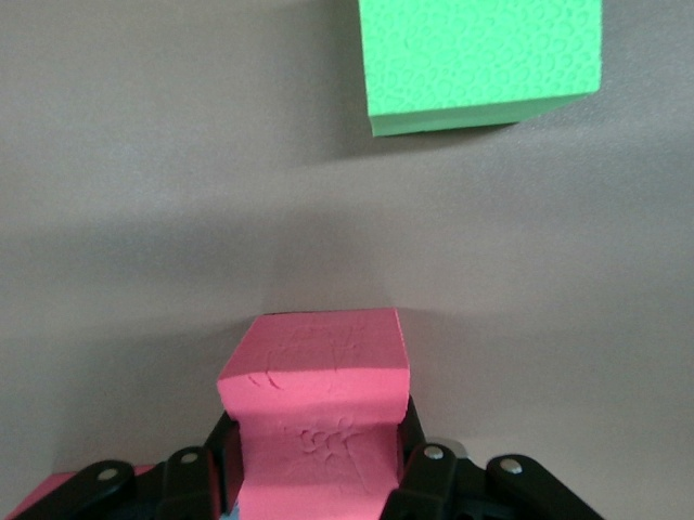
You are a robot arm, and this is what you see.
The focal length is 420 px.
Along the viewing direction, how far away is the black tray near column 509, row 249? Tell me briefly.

This photo doesn't show any black tray.

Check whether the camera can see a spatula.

No.

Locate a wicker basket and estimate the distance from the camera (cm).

The camera can't see the wicker basket from here.

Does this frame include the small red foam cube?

Yes.

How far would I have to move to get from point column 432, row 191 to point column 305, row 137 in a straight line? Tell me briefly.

My estimate is 5.7 centimetres.

